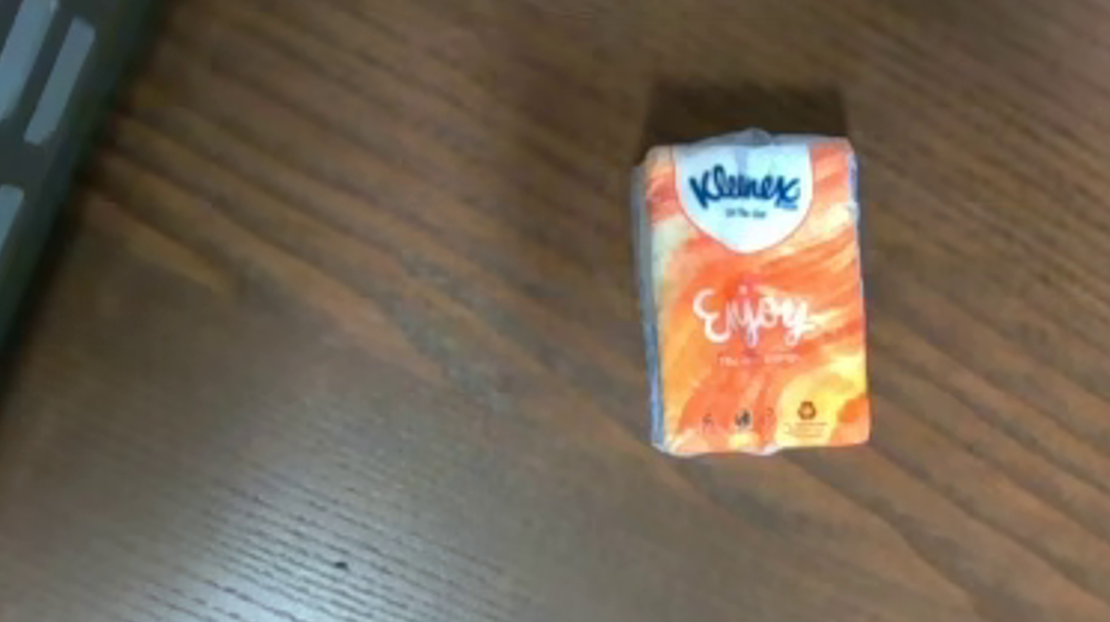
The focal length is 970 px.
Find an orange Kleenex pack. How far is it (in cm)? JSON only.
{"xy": [748, 194], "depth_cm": 22.9}
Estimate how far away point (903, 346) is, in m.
0.264
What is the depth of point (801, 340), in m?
0.234
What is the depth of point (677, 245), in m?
0.228
